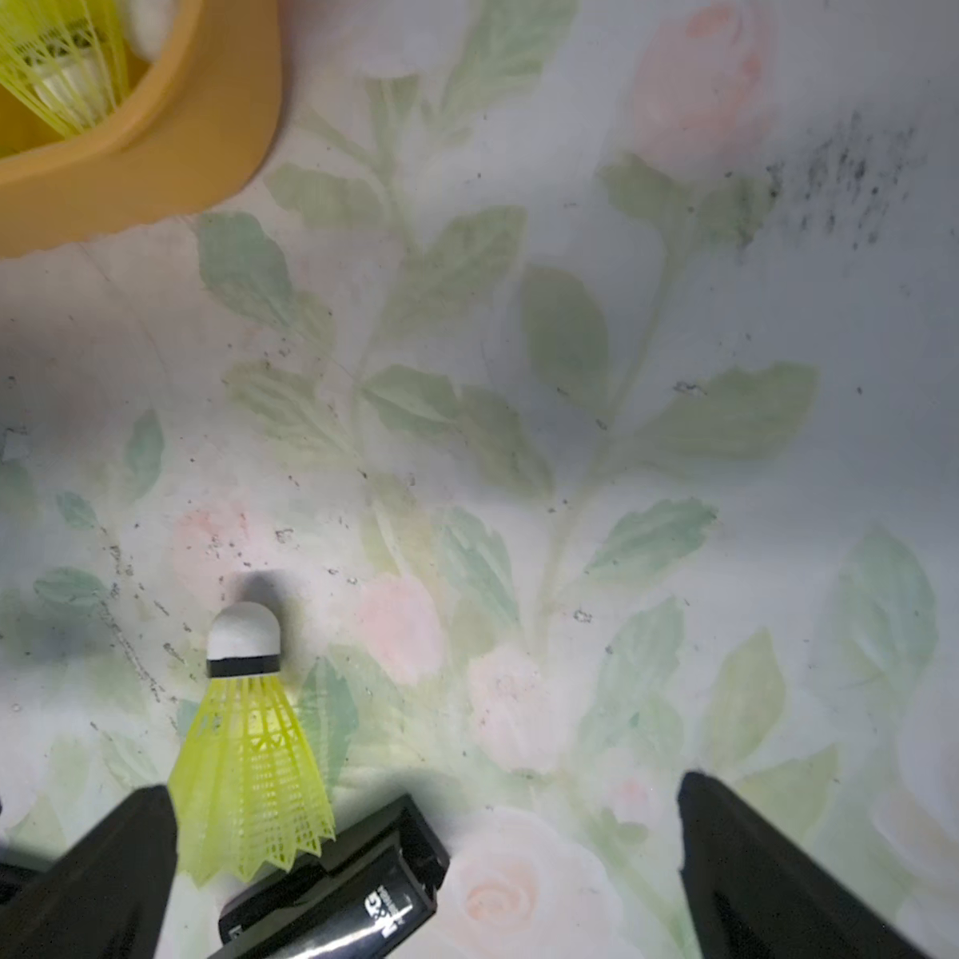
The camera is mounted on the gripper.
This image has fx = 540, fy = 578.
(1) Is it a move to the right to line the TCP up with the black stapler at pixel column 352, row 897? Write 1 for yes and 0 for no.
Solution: 0
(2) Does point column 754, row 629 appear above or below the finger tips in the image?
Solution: Above.
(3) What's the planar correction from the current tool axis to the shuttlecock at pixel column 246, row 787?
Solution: 5.7 cm to the left; 7.7 cm down.
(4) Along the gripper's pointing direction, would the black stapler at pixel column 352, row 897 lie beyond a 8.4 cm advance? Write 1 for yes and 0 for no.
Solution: 0
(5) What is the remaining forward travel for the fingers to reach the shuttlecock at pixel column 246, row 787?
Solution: Approx. 6.0 cm.
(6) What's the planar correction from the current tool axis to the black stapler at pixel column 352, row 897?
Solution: 2.0 cm to the left; 10.7 cm down.
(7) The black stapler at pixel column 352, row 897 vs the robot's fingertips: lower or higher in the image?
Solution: Lower.
